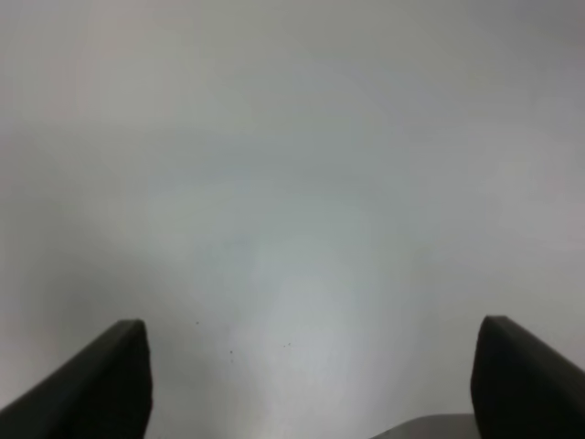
viewer distance to the blurred table near (292, 183) (millimeters) = 226
lens-to-point at (566, 167) distance (millimeters) = 235
direct distance the point at (167, 50)–the blurred table near (292, 183) (millimeters) = 69
